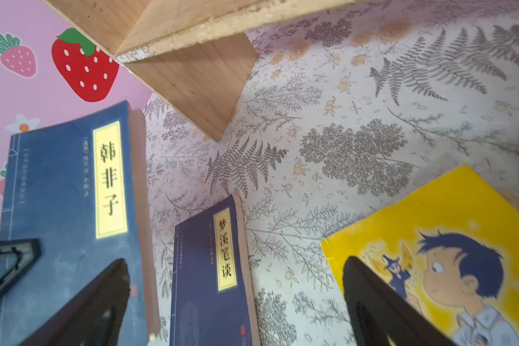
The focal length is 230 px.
**If you removed whichever of the yellow label at (106, 138) or the navy book at (213, 312) is further left in the image, which would remain?**
the navy book

**Suppose the gripper picks items starting from the bottom of the frame and working up. Which of the navy book at (213, 312) or the yellow label at (106, 138) does it pick first?**
the navy book

**With y pointing up, when moving the mouse from the yellow label at (106, 138) to the navy book at (213, 312), is the vertical offset positive or negative?**
negative

**Moving the yellow label at (106, 138) which way, right or left, would make it less off-centre in the picture?**
right

